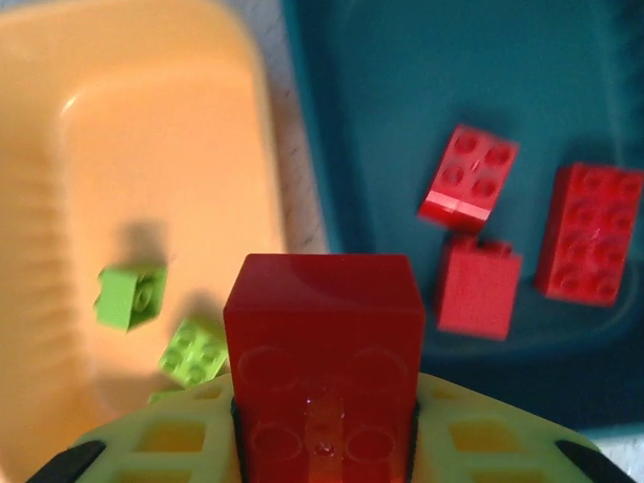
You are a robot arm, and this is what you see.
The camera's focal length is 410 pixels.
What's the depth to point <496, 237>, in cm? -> 21.7 cm.
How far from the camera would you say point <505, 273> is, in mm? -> 187 mm.
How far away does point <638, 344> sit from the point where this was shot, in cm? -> 19.8 cm.
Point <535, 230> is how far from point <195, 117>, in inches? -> 7.7 in.
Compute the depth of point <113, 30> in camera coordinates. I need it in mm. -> 199 mm.
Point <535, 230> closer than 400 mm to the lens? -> Yes.
